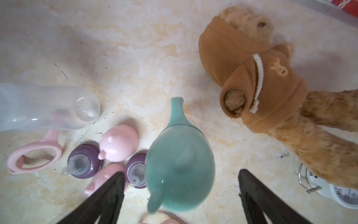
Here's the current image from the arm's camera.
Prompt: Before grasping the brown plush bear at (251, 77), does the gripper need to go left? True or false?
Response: false

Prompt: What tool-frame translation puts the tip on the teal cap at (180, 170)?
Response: 1 mm left, 8 mm up, 2 mm forward

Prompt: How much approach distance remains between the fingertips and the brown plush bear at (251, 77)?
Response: about 118 mm

